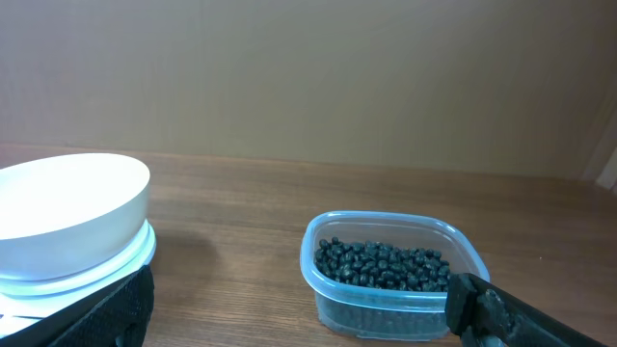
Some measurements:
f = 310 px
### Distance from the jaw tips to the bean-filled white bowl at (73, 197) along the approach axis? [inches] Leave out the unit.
9.8

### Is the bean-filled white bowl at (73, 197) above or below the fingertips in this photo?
above

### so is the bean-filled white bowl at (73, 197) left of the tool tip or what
yes

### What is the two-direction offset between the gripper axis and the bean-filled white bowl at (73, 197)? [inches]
10.9 left, 4.2 down

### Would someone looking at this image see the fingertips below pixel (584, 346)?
no

